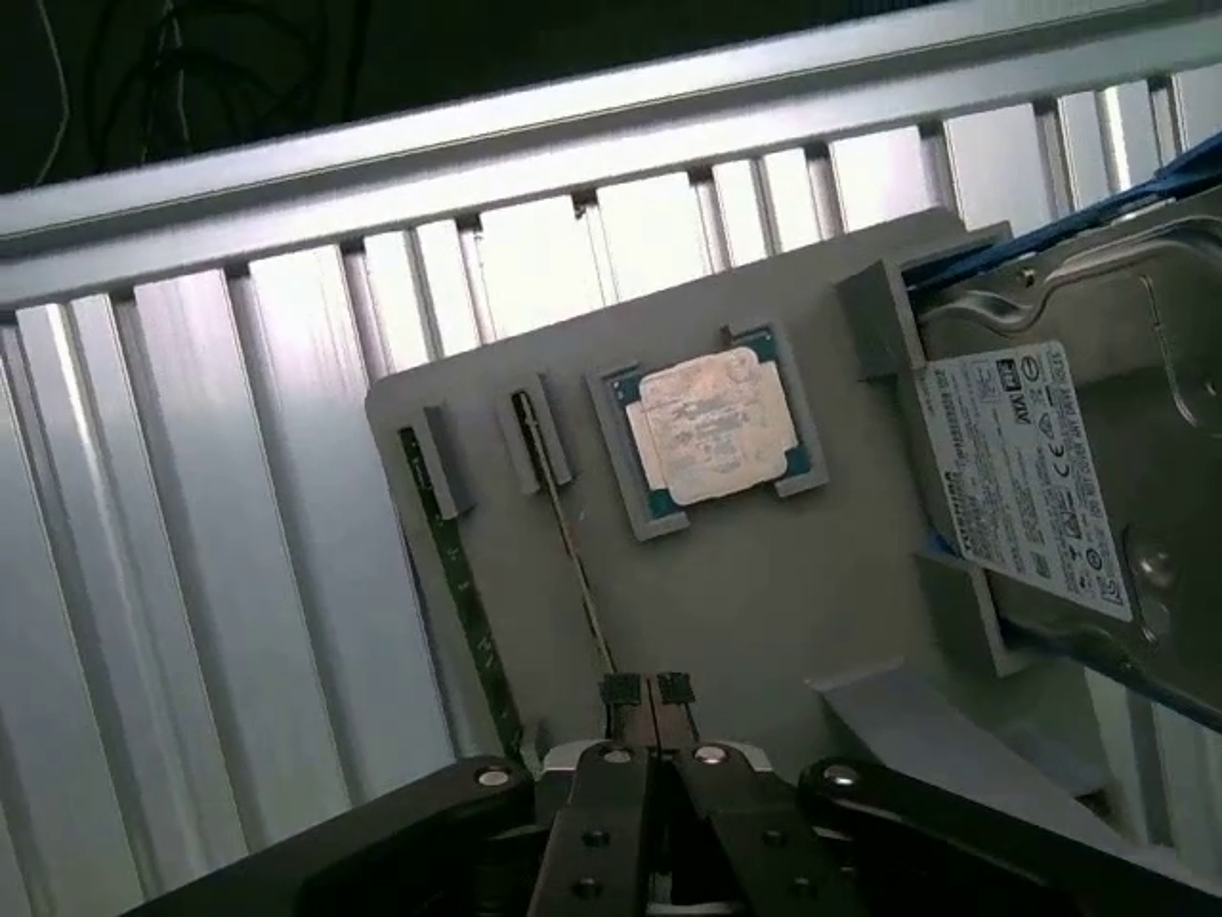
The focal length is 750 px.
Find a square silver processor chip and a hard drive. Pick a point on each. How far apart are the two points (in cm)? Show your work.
Square silver processor chip: pixel (711, 421), depth ≈ 23.5 cm
Hard drive: pixel (1062, 373), depth ≈ 15.5 cm
Offset in the image plane ≈ 6.3 cm
Depth offset = 23.5 − 15.5 = 8.0 cm
Total distance = √(offset in the image plane² + depth offset²) = √(6.3² + 8.0²) = 10.2 cm
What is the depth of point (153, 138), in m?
1.058
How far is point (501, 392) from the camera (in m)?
0.225
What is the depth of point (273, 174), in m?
0.247
